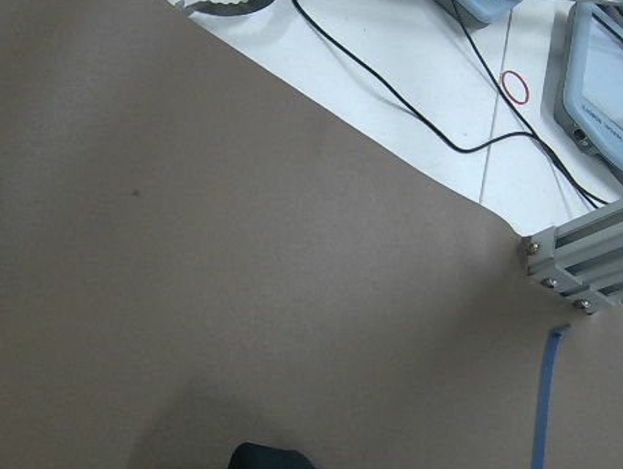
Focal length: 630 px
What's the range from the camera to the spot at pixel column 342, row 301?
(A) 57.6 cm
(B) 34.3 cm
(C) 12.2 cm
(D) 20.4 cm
B

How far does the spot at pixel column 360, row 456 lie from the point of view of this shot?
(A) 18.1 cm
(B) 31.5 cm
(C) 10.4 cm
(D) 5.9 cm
B

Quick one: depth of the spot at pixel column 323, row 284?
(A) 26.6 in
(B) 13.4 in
B

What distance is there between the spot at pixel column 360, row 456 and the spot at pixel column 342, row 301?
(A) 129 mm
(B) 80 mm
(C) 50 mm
B

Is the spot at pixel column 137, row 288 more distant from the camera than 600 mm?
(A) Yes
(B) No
B

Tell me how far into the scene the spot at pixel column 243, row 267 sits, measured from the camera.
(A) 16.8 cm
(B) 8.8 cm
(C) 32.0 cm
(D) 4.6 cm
C

